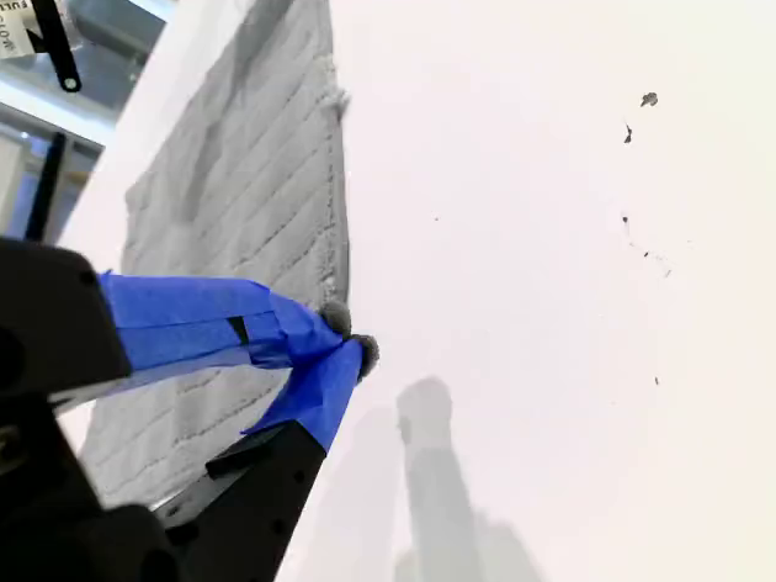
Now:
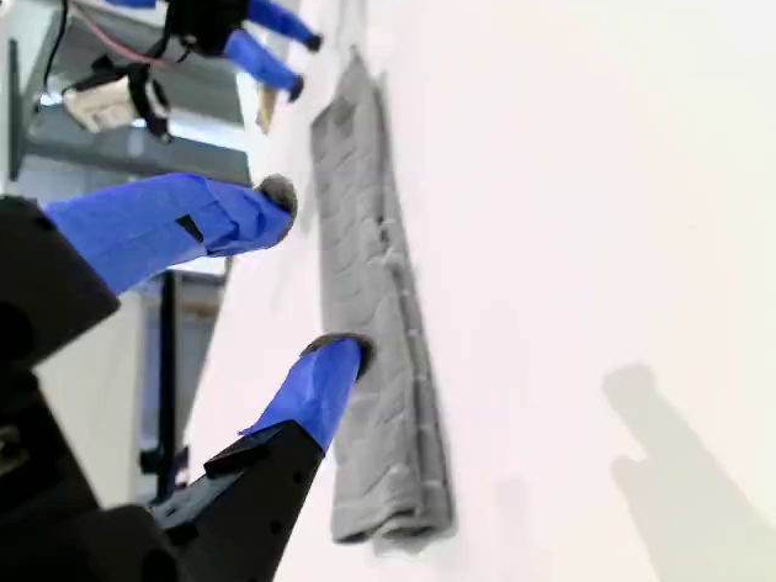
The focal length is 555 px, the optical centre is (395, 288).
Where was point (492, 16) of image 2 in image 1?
out of view
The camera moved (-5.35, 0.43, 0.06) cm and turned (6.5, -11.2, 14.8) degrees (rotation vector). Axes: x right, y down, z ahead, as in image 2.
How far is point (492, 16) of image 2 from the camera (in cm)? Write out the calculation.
In image 1: out of view, so can't triangulate
Estimated depth ≈ 30.7 cm
